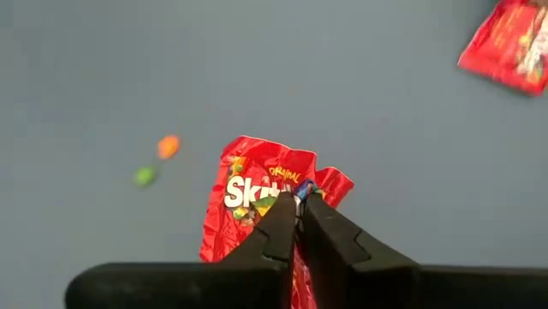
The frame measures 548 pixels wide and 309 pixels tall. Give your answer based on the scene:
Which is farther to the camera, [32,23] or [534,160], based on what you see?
[32,23]

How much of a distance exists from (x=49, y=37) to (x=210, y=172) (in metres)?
0.19

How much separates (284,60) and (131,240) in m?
0.20

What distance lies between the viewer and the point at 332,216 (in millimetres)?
83

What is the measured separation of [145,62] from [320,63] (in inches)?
5.98

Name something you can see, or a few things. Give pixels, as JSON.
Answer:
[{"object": "red candy packet", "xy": [253, 202]}]

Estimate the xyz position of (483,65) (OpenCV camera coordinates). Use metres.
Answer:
(0.170, -0.074, 0.225)

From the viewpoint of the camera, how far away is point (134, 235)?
0.23 m

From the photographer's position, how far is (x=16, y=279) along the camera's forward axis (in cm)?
22.3

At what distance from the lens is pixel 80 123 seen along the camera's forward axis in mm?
236

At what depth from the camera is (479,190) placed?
22.1cm

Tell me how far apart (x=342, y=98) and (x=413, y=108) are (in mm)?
60

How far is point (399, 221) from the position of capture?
0.22 meters

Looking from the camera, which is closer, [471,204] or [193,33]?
[471,204]

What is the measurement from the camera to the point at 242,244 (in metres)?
0.07

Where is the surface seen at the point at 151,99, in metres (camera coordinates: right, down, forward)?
(-0.107, -0.048, 0.237)

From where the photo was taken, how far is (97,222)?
0.744 ft
